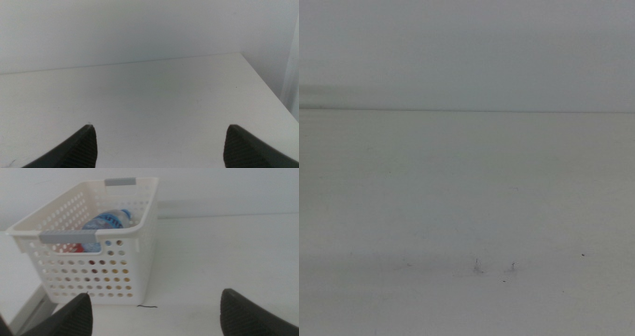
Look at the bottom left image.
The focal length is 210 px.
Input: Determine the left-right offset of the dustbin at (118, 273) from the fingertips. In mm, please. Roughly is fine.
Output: left: 46
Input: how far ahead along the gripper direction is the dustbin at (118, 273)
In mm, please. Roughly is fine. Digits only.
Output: 163
